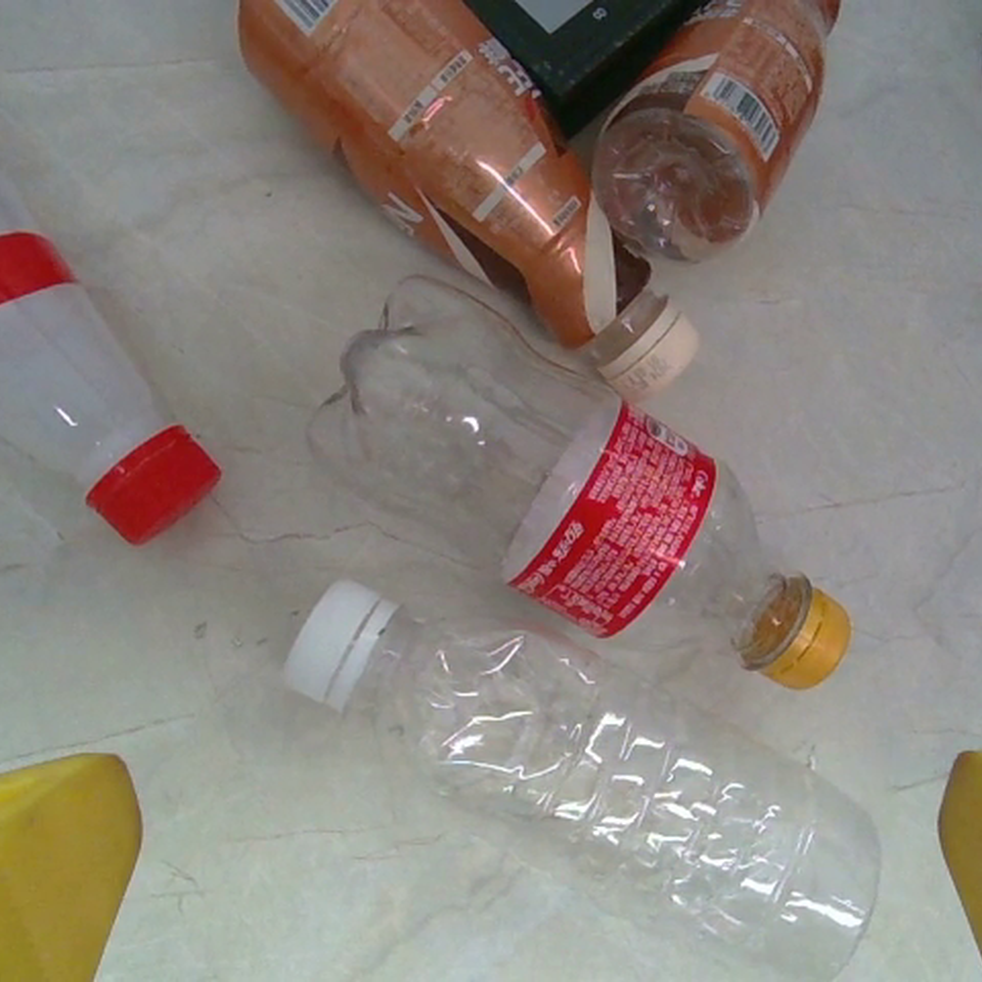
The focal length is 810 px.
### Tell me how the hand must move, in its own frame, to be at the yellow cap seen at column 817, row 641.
You'd move 7.9 cm right, 6.3 cm down and 11.5 cm forward.

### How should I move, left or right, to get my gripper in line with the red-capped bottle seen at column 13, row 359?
From what I can see, left.

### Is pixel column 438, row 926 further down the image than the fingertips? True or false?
True.

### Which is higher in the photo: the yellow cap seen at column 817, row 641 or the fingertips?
In the photo, the yellow cap seen at column 817, row 641 appears higher than the fingertips.

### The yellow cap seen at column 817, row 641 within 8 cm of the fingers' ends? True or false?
false

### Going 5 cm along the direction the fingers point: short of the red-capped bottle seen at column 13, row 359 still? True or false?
true

